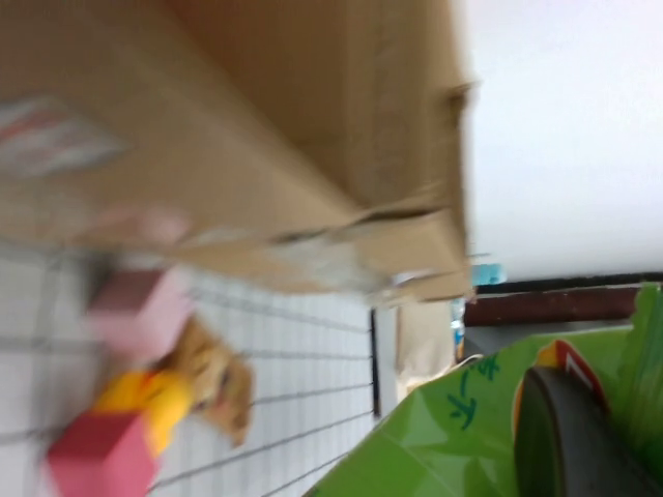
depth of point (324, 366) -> 29.1 in from the camera.
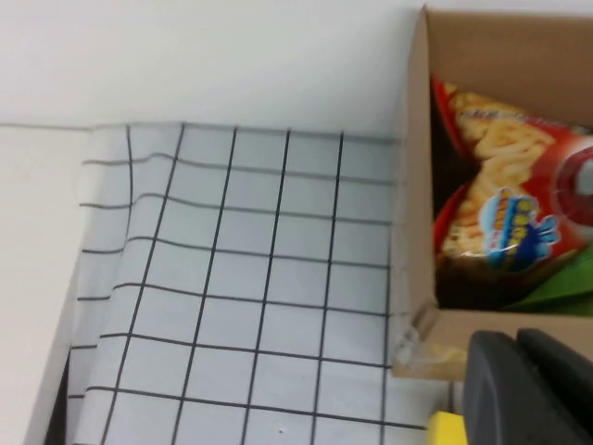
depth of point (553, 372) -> 3.7 in from the camera.
